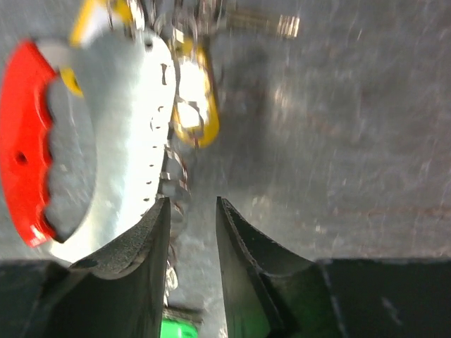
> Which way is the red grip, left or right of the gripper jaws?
left
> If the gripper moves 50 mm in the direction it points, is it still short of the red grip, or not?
nope
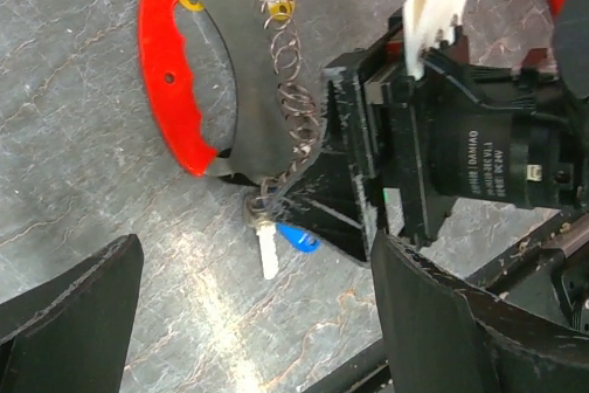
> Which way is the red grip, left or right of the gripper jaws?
left
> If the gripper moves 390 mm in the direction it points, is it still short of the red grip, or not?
nope
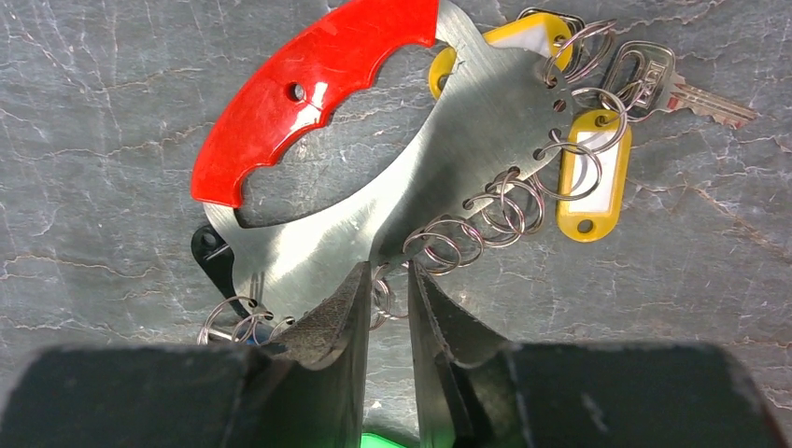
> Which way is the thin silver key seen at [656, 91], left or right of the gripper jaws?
right
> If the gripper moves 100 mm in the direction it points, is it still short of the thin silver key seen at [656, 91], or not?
nope
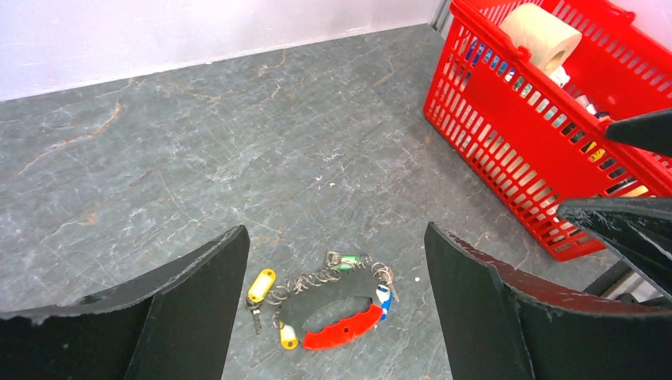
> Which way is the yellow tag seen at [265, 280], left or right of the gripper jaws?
left
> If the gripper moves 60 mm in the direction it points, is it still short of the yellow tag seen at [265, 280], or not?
yep
